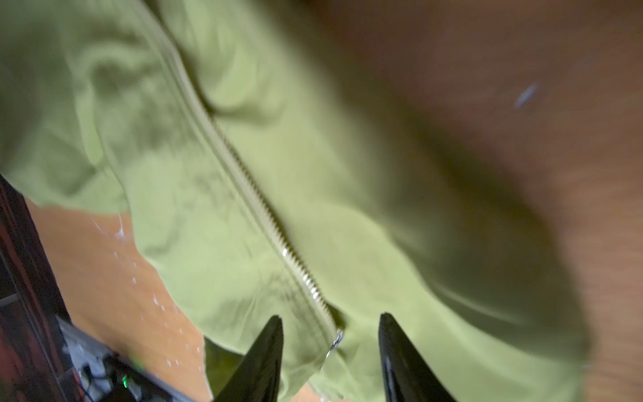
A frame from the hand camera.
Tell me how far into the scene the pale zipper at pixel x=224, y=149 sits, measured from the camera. About 5.6 inches
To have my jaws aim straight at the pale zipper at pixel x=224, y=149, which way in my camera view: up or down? Up
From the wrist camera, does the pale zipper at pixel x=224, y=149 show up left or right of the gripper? Left
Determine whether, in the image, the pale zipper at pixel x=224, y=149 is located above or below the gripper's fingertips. Above
